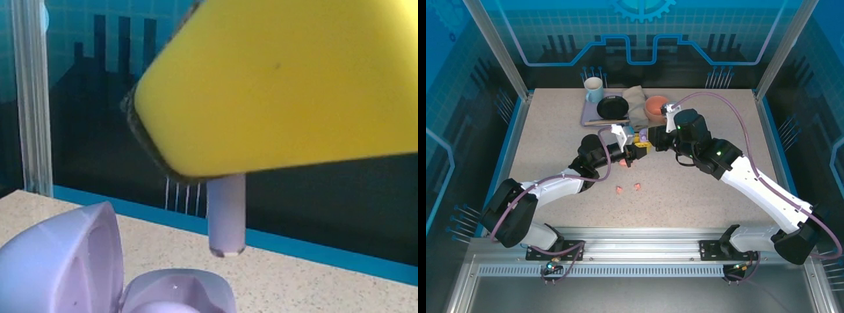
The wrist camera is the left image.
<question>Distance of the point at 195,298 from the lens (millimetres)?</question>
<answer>It's about 84 mm away.</answer>
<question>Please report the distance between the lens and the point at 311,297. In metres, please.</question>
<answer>0.557 m, roughly.</answer>
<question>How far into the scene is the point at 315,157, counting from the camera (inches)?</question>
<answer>Looks like 2.2 in.</answer>
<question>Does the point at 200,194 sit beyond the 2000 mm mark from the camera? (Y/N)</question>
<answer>N</answer>
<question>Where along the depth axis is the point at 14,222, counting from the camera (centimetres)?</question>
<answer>Roughly 66.5 cm.</answer>
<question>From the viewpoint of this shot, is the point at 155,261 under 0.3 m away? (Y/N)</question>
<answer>N</answer>
